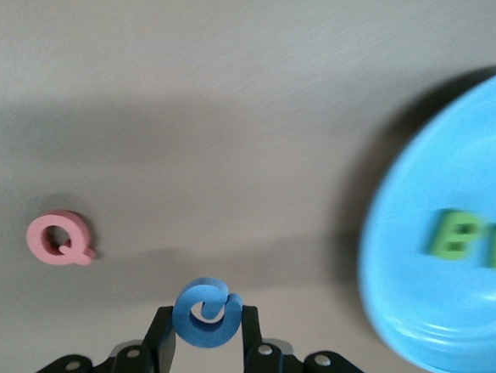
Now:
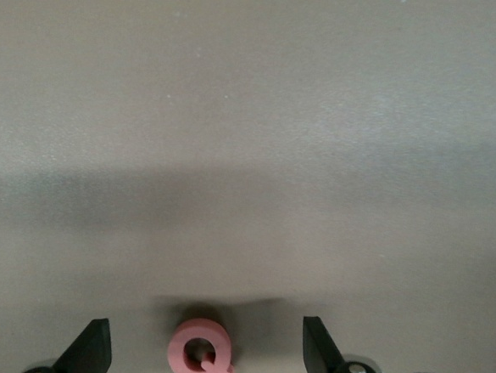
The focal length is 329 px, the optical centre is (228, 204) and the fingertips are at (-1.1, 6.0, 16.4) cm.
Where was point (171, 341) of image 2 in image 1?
[31, 225]
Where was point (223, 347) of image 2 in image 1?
[76, 233]
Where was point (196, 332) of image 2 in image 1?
[54, 221]
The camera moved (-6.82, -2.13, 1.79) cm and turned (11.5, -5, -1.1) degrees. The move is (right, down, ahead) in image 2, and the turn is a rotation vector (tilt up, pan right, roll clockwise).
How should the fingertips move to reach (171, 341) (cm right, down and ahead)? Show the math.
Match in image 1: (31, 225)
Lens distortion: small
With the camera's turn undone = (31, 225) rotated by (-11.5, 5, 1.1) degrees = (62, 287)
Disparity in x = 62 − 171 = -109 px
Pixels from centre = 62 − 228 = -166 px
Depth = (focal length × move right − pixels from centre × move ahead) / disparity = (329 × (-6.82) − (-166) × 1.79) / (-109) = (-2243.78 − (-297.14)) / (-109) = -1946.64 / (-109) = 17.9 cm
Right of the camera = (x − centre x) × depth / focal length = (171 − 228) × 17.9 / 329 = -3.1 cm
Down from the camera = (y − centre y) × depth / focal length = (341 − 204) × 17.9 / 329 = 7.5 cm
From the fingertips = (right, down, depth) − fingertips = (-3.1, 7.5, 17.9) − (-1.1, 6.0, 16.4) = (-2.0, 1.5, 1.5) cm
Is that point where the fingertips would close? maybe
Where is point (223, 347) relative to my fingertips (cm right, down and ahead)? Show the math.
Match in image 1: (76, 233)
Lens distortion: small
With the camera's turn undone = (76, 233) rotated by (-11.5, 5, 1.1) degrees = (104, 297)
Disparity in x = 104 − 223 = -119 px
Pixels from centre = 104 − 228 = -124 px
Depth = (focal length × move right − pixels from centre × move ahead) / disparity = (329 × (-6.82) − (-124) × 1.79) / (-119) = (-2243.78 − (-221.96)) / (-119) = -2021.82 / (-119) = 17.0 cm
Right of the camera = (x − centre x) × depth / focal length = (223 − 228) × 17.0 / 329 = -0.3 cm
Down from the camera = (y − centre y) × depth / focal length = (347 − 204) × 17.0 / 329 = 7.4 cm
From the fingertips = (right, down, depth) − fingertips = (-0.3, 7.4, 17.0) − (-1.1, 6.0, 16.4) = (0.8, 1.4, 0.6) cm
Is that point where the fingertips would close? maybe
